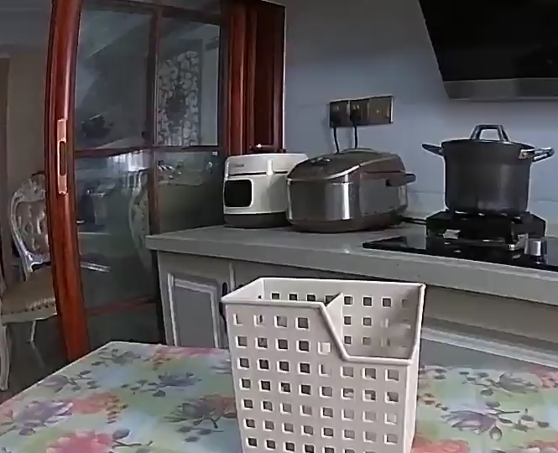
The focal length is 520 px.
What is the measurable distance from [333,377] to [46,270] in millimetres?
3213

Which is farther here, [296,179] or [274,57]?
[274,57]

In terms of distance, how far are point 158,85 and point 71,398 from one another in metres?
1.366

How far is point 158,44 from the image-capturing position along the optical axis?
1.719m

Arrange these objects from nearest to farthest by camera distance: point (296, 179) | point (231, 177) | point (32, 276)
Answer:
1. point (296, 179)
2. point (231, 177)
3. point (32, 276)

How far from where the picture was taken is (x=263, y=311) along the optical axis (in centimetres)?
38.9

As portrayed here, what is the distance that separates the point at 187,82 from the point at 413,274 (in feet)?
4.159

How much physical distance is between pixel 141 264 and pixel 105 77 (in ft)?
2.120

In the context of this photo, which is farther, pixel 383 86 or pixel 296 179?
pixel 383 86

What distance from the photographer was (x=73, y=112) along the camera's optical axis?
1.485 m

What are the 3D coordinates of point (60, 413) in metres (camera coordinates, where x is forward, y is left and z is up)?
(0.534, 0.260, -0.198)

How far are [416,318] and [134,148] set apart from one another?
4.784 ft

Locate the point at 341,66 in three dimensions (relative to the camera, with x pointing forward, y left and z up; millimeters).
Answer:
(1728, -192, 557)

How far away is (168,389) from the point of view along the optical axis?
591 millimetres

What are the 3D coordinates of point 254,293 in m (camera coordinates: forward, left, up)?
(0.451, 0.021, -0.057)

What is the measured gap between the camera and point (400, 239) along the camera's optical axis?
1.102m

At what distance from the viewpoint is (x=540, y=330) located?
0.729m

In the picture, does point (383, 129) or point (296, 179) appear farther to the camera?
point (383, 129)

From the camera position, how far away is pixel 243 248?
122.6 centimetres

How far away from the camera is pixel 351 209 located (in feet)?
4.317

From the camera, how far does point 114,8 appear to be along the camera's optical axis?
5.216 feet

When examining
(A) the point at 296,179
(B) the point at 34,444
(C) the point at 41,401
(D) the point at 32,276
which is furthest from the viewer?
(D) the point at 32,276

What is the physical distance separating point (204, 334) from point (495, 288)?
34.57 inches
